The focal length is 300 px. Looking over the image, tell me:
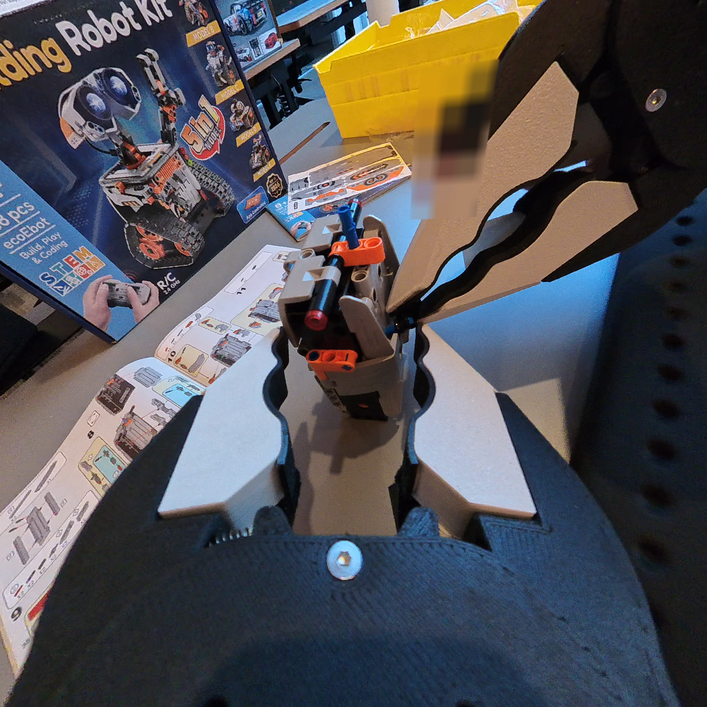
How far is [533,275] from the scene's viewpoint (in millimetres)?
131

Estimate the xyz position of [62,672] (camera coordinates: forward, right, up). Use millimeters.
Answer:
(42, -41, -45)

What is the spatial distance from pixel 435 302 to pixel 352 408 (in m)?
0.08

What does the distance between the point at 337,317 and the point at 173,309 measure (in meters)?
0.31

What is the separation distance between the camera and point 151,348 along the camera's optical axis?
0.31 metres

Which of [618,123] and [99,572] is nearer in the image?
[99,572]

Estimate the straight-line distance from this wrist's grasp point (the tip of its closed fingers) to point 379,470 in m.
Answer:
0.09

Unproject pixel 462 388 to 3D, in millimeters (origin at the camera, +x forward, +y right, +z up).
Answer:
(93, 34, -11)

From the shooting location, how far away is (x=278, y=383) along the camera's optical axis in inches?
4.15

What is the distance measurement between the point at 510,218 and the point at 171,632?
187 millimetres

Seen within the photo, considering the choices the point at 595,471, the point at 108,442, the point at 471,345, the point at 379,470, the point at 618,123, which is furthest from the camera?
the point at 108,442

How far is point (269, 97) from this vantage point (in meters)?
1.88

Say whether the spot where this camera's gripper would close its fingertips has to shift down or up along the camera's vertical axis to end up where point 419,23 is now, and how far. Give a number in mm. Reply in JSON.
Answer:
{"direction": "up", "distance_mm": 529}

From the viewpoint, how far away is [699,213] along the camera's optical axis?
7.86 inches

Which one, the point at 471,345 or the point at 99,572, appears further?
the point at 471,345

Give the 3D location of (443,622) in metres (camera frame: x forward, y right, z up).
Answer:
(0.043, 0.013, -0.039)

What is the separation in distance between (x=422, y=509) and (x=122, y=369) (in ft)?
1.03

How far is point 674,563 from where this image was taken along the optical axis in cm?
11.0

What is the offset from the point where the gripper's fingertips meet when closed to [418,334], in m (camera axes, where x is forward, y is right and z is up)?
(-0.029, 0.028, -0.007)

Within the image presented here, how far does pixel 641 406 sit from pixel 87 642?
0.674 ft

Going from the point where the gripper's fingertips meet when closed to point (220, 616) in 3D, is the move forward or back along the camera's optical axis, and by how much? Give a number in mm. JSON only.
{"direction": "back", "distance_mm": 109}

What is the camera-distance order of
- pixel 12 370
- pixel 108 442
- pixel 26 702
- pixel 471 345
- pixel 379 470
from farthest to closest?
pixel 12 370 → pixel 108 442 → pixel 471 345 → pixel 379 470 → pixel 26 702

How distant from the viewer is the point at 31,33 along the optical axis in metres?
0.22

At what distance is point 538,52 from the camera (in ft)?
0.31

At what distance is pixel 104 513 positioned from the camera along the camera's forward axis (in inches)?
2.41

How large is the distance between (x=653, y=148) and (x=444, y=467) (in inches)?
5.38
